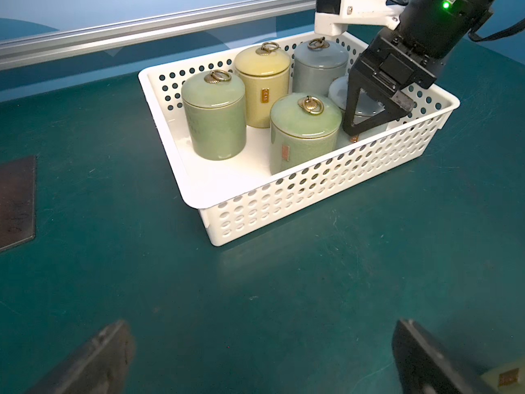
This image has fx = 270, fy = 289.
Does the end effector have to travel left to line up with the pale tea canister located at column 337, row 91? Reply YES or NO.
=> NO
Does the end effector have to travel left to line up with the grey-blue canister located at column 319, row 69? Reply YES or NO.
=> NO
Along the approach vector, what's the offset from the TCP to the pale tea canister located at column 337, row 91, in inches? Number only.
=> 10.2
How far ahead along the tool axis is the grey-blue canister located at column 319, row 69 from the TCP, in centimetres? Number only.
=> 33.3
